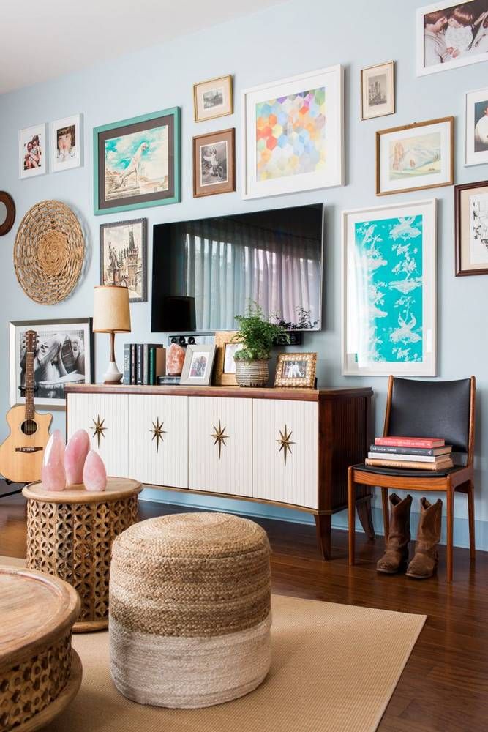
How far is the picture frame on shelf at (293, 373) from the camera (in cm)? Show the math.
Edges: (275, 370), (316, 370)
Actual span ~ 20.6 cm
Span in the image = 316 - 275 = 41 px
Focal length ~ 660 px
Distance from the camera = focal length * actual span / span in the image = 660 * 20.6 / 41 = 331.6 cm
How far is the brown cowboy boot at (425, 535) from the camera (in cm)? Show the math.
Edges: (438, 499), (421, 579)
Actual span ~ 34.0 cm
Span in the image = sqrt((438 - 421)**2 + (579 - 499)**2) = 82 px
Distance from the camera = focal length * actual span / span in the image = 660 * 34.0 / 82 = 273.7 cm
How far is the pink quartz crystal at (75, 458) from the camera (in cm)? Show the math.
Edges: (82, 429), (69, 486)
Actual span ~ 20.3 cm
Span in the image = sqrt((82 - 69)**2 + (486 - 429)**2) = 58 px
Distance from the camera = focal length * actual span / span in the image = 660 * 20.3 / 58 = 231.0 cm
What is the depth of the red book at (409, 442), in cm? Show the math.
Edges: (374, 441), (445, 443)
Actual span ~ 30.2 cm
Span in the image = sqrt((445 - 374)**2 + (443 - 441)**2) = 71 px
Distance from the camera = focal length * actual span / span in the image = 660 * 30.2 / 71 = 280.7 cm
